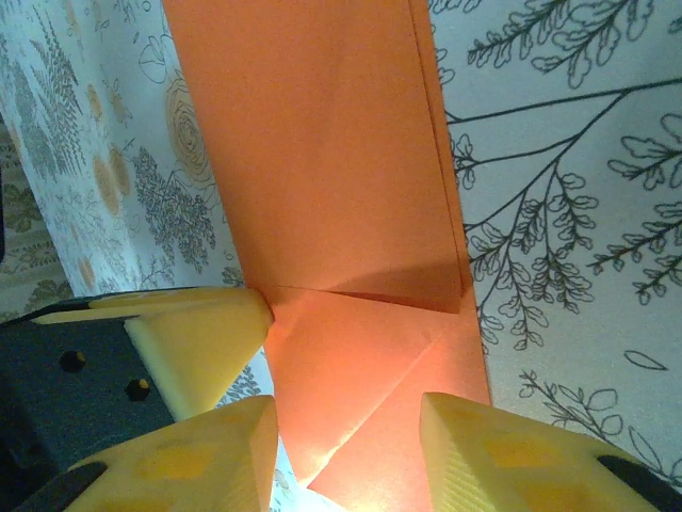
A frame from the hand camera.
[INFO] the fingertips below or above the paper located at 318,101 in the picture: Below
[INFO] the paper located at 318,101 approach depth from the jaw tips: 4.0 centimetres
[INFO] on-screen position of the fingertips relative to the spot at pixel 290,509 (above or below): Above
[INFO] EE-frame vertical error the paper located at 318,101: Up 6.3 centimetres
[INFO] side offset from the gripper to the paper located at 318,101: Left 0.7 centimetres
